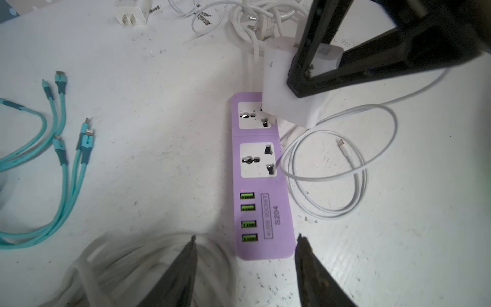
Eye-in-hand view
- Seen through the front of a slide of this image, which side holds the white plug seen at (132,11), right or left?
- left
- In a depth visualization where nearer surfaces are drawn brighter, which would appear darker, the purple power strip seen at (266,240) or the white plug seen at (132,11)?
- the white plug
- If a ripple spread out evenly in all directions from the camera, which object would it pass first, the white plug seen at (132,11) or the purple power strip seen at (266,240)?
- the purple power strip
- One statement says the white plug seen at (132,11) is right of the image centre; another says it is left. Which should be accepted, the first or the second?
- the second
